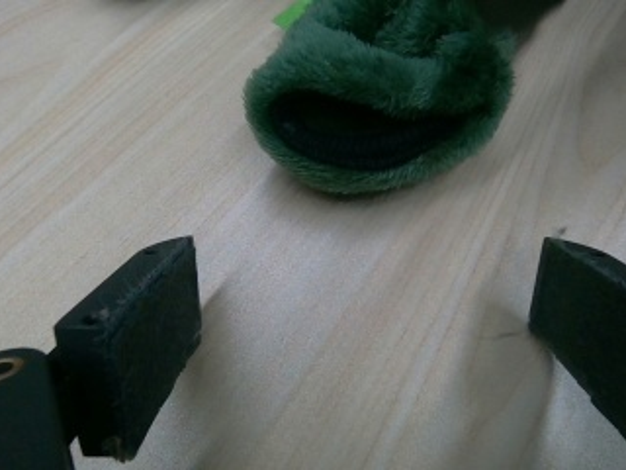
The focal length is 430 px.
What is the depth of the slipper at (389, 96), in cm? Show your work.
True span ≈ 6.6 cm
Edges: (245, 96), (507, 96)
Span in the image = 507 - 245 = 262 px
Distance = focal length * true span / span in the image = 430 * 6.6 / 262 = 10.8 cm
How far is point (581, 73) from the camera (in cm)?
14.4
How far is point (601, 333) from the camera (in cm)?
7.1
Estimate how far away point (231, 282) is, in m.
0.108
